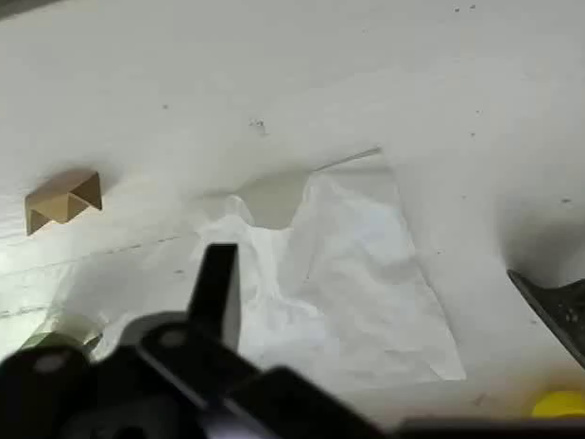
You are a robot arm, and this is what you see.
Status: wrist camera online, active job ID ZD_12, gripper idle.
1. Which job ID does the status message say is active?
ZD_12
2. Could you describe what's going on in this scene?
A black gripper reaches in from the bottom over a white, slightly speckled surface, with a crumpled white sheet or bag lying in the middle. A small folded-looking brown object sits on the left, and a dark object and something yellow are partly visible on the right. Something clear and greenish is partly hidden at the lower left.
3. I'd like the distance from the camera to the spot at pixel (129, 167). Give it in centimetres. A rough figure will do. Spell it out.
Forty-nine centimetres.
4. From where the camera stands, is the spot at pixel (360, 74) or the spot near (351, 275) closer?
The spot at pixel (360, 74).
5. Estimate the real-world distance between the spot near (351, 275) and the spot at pixel (360, 74). Give it in centimetres. A rough figure will do. Spell it out.
Sixteen centimetres.
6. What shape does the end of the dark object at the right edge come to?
A curved point
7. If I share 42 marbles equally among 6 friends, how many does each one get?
7 marbles
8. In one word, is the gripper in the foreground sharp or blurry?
Blurry
